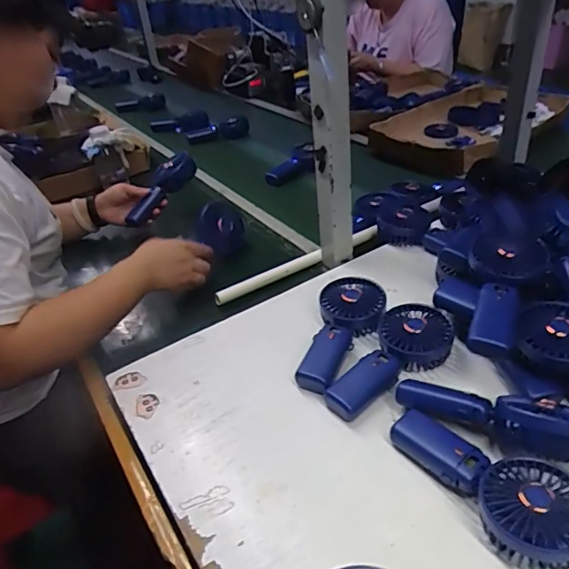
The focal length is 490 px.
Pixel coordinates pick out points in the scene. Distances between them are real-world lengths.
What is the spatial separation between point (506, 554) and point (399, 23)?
2192 millimetres

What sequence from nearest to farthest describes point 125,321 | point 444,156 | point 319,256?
point 125,321 → point 319,256 → point 444,156

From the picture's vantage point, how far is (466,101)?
1569 mm

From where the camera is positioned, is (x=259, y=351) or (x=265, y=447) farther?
(x=259, y=351)

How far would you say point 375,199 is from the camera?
979 millimetres

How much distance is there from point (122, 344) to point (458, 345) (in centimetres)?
48.0

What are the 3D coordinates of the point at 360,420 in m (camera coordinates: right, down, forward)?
(0.083, 0.149, 0.545)

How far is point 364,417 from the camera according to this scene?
1.796 ft

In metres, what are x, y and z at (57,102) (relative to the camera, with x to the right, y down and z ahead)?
(-0.717, -0.577, 1.564)

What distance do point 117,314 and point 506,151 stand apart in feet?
2.695

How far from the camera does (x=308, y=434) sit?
21.11 inches

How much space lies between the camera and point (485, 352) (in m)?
0.523

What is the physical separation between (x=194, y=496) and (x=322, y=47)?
1.787ft

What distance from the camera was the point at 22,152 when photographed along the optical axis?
1.434 meters

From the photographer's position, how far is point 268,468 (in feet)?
1.652

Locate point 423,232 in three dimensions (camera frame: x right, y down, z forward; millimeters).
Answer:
(232, -86, 826)

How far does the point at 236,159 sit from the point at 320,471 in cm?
110.3

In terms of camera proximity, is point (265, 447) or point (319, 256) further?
point (319, 256)

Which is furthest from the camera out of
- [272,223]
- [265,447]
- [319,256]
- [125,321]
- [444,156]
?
[444,156]

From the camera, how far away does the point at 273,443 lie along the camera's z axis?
0.529m

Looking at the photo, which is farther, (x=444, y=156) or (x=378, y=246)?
(x=444, y=156)

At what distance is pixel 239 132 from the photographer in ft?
5.192

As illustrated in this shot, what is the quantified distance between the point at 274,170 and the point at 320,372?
0.766 metres
